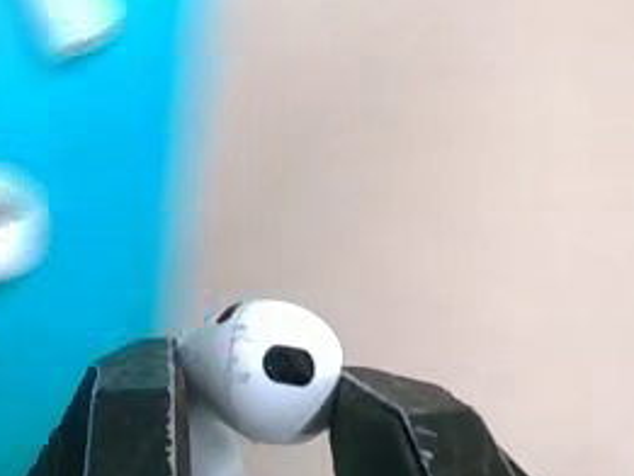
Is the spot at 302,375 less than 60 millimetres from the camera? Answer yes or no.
no
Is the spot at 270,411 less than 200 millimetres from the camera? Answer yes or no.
yes
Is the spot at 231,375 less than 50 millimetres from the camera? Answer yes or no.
no
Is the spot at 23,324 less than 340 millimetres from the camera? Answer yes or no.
yes
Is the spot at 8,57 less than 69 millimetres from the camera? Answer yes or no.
no
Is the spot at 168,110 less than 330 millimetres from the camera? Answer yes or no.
yes
